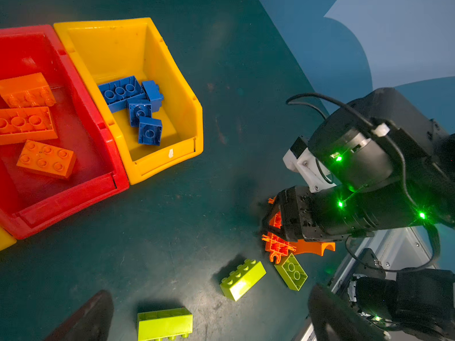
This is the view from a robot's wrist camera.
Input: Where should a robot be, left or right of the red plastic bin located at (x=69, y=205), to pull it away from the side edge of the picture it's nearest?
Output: right
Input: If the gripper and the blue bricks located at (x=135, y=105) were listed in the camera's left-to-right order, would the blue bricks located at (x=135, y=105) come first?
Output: yes
